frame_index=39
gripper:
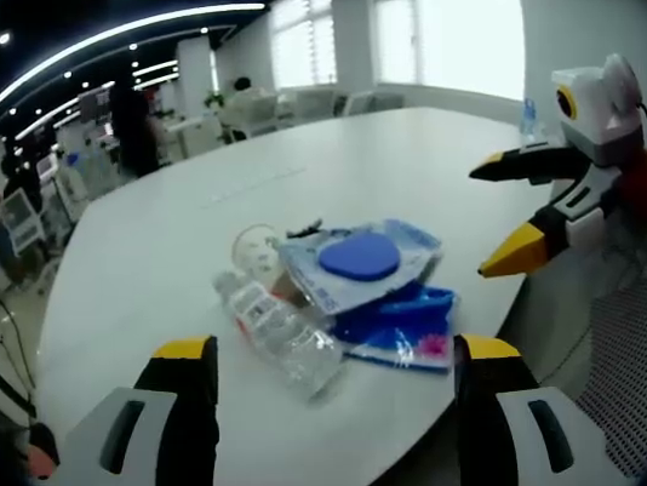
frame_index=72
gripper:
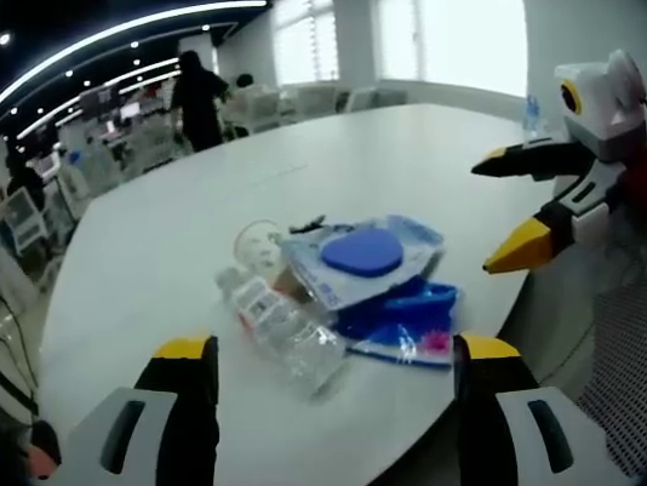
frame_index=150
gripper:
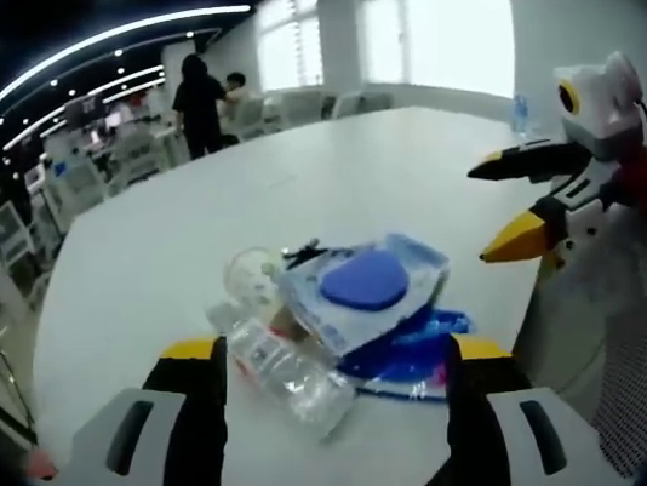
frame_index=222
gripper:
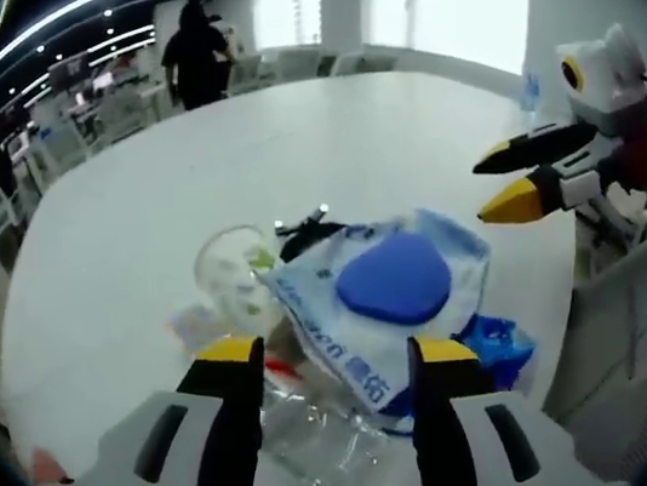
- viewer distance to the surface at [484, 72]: 149.6 cm.
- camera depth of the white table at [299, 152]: 43.7 cm.
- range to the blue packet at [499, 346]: 15.9 cm.
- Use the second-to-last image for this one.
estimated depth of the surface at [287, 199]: 53.6 cm.
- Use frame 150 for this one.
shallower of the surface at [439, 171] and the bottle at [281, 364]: The bottle at [281, 364].
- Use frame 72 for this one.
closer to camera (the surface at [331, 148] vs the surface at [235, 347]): The surface at [235, 347].
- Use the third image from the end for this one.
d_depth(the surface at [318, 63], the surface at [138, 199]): 240.4 cm.
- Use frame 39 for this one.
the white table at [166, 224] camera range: 49.1 cm.
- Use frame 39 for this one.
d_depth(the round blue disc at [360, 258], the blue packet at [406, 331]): 5.9 cm.
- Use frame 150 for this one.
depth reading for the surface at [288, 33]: 285.5 cm.
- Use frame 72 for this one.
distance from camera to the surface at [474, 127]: 98.6 cm.
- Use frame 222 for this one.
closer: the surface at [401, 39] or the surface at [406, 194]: The surface at [406, 194].
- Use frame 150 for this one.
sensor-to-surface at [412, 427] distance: 16.7 cm.
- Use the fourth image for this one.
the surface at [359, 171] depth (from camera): 37.8 cm.
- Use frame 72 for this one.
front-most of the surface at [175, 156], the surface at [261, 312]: The surface at [261, 312].
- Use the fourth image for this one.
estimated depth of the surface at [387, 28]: 188.2 cm.
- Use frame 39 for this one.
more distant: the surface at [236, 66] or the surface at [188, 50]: The surface at [236, 66].
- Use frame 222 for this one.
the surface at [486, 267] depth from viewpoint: 23.1 cm.
